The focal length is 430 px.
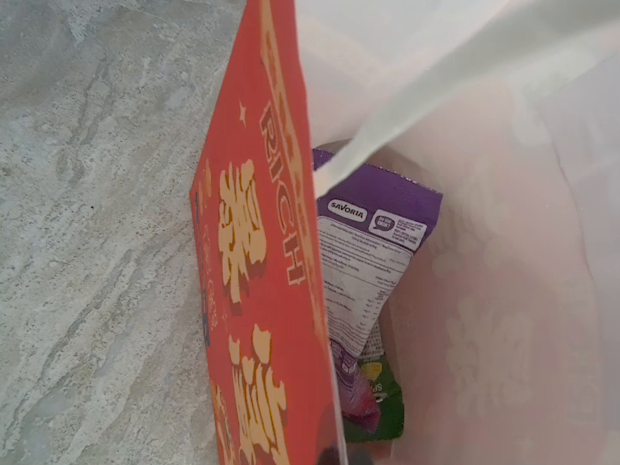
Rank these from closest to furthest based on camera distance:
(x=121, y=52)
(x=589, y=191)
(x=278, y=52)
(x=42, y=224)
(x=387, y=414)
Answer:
(x=278, y=52) → (x=589, y=191) → (x=387, y=414) → (x=42, y=224) → (x=121, y=52)

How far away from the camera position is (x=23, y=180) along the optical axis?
0.321 metres

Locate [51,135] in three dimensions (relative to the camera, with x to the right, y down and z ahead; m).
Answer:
(-0.184, -0.066, 0.332)

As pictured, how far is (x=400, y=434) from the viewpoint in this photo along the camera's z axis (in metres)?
0.288

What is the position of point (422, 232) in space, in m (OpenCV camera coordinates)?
(0.060, 0.000, 0.224)

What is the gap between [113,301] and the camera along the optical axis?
12.61 inches

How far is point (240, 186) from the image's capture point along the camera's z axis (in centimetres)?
13.8

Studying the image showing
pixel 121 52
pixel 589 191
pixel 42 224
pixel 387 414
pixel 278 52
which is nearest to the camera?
pixel 278 52

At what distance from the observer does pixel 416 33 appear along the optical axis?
0.480ft

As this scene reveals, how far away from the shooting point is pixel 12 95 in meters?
0.330

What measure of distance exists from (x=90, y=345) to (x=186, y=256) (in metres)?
0.083

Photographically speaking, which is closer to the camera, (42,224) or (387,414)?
(387,414)

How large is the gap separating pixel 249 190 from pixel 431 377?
0.647 feet

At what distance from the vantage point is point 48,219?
1.051 ft

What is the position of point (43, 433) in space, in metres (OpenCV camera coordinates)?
(-0.166, 0.118, 0.295)

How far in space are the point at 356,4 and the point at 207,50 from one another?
28.0 centimetres

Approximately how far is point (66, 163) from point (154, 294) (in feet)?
0.354

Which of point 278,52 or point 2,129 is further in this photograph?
point 2,129

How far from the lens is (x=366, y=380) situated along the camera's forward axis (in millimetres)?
281

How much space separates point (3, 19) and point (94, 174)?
12.6 centimetres

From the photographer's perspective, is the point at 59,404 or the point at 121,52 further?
the point at 121,52

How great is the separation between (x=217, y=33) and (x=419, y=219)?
0.262 meters

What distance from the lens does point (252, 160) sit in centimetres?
12.0
